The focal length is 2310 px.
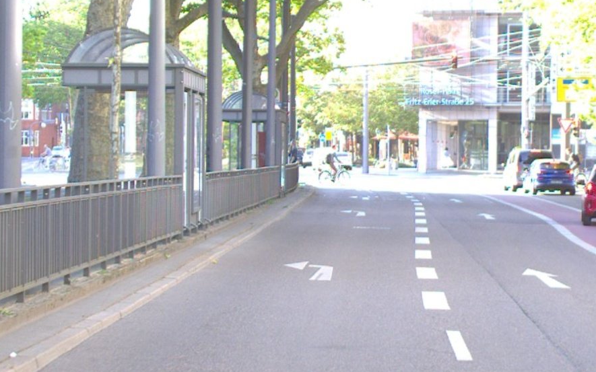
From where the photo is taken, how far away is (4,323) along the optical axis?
18.1 meters

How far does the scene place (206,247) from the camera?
33767 millimetres

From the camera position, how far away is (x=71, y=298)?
68.3 ft

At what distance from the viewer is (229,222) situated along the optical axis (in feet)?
133

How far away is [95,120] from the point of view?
4058 centimetres

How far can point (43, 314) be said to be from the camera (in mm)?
19059

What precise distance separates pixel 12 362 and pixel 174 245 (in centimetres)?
1489

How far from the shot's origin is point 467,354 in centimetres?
1850

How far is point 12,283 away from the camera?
17.7 metres

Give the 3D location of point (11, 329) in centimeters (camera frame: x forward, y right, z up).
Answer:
(1732, -215, -107)

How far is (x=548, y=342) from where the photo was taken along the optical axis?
65.6 ft

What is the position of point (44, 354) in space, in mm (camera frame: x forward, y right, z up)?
(16802, -1847, -1218)

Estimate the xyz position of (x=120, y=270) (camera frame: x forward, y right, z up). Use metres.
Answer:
(25.16, -1.94, -0.91)
